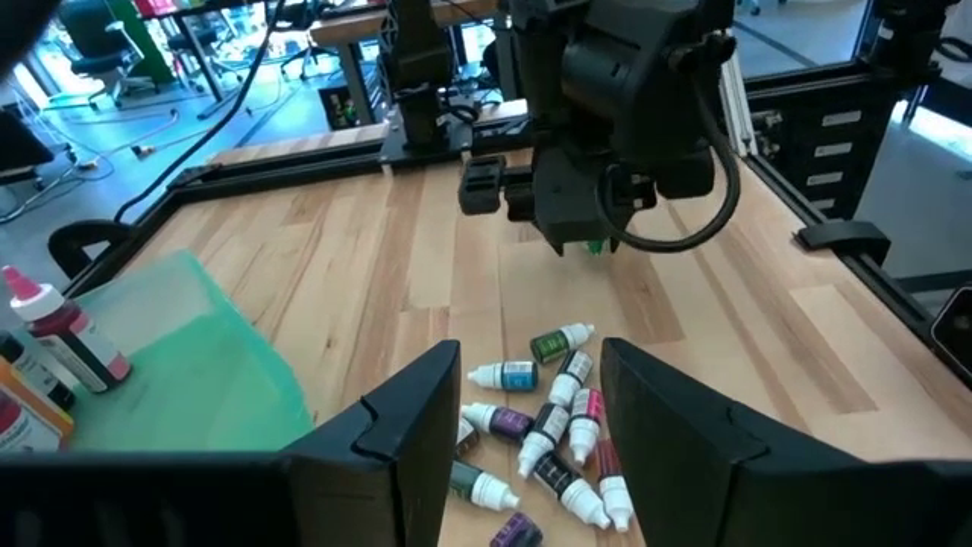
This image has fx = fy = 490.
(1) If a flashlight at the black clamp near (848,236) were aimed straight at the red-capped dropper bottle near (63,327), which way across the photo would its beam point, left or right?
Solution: left
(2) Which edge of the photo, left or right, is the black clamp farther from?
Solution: left
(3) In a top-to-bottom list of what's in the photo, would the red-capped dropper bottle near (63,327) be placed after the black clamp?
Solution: yes
